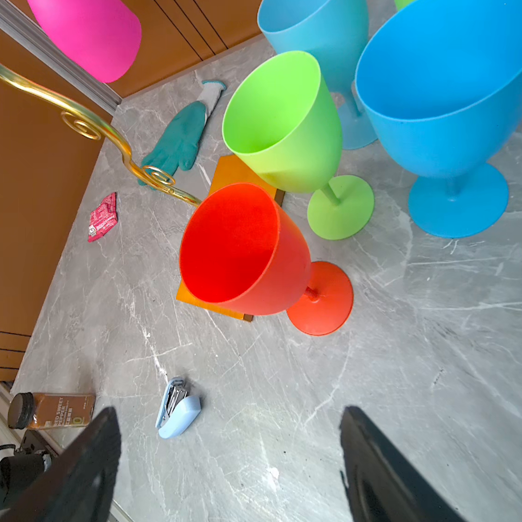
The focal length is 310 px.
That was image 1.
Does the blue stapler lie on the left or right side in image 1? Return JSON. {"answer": "left"}
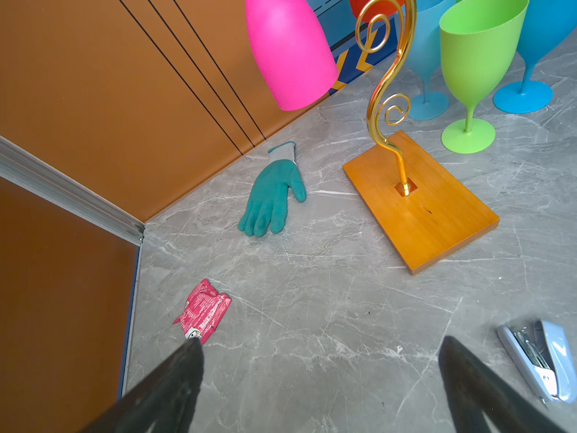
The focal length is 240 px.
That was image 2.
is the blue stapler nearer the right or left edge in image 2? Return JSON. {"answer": "right"}
